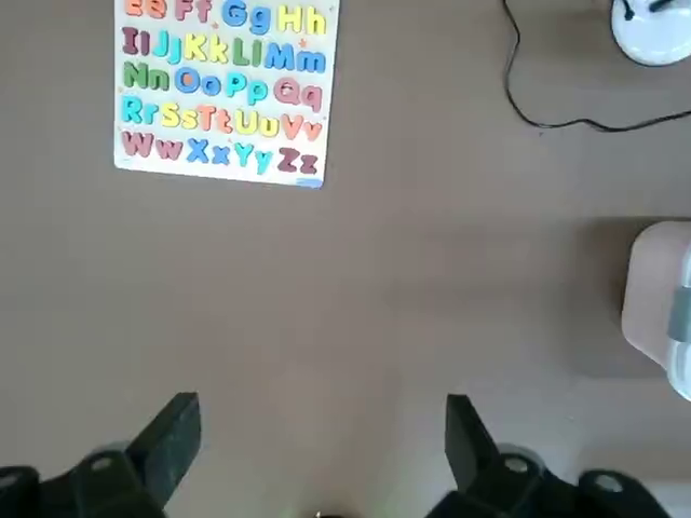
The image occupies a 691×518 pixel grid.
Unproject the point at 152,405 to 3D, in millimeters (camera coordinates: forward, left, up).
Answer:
(672, 314, -227)

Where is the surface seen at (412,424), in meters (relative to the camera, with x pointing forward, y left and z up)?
(0.679, -0.107, -0.260)

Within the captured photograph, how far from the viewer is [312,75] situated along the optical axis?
574mm

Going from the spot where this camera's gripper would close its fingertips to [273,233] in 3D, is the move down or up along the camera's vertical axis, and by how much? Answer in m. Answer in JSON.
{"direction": "up", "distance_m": 0.097}

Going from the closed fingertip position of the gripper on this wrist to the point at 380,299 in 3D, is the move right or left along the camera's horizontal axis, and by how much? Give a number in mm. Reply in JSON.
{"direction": "right", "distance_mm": 59}

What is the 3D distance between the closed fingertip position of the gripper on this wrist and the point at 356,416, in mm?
555

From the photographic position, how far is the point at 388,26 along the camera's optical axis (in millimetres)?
564

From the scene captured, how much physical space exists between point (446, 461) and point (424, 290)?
0.973 ft

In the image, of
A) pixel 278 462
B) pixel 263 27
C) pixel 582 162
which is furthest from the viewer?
pixel 278 462

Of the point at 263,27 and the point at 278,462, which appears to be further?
the point at 278,462

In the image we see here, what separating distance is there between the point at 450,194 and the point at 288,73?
283 millimetres

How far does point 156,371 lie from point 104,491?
64.1 cm

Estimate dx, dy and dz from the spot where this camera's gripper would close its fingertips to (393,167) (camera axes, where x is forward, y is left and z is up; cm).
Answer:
(44.5, -7.4, 19.0)

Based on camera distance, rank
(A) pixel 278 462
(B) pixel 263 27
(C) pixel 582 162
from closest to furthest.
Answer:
1. (B) pixel 263 27
2. (C) pixel 582 162
3. (A) pixel 278 462

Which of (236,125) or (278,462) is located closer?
(236,125)

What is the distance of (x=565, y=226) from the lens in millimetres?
617

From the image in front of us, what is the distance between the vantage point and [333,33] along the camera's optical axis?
0.564 metres

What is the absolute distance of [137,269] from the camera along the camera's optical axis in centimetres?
62.8

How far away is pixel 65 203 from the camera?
1.998 ft

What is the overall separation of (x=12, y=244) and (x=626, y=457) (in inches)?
40.55

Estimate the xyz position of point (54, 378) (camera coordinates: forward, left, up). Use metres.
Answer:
(0.662, 0.467, -0.181)

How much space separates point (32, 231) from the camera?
61.7cm

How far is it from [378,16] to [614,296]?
1.763 feet

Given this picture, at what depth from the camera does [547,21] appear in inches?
22.18

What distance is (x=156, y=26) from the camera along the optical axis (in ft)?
1.847

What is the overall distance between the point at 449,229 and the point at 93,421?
25.46 inches

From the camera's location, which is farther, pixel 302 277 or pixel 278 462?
pixel 278 462
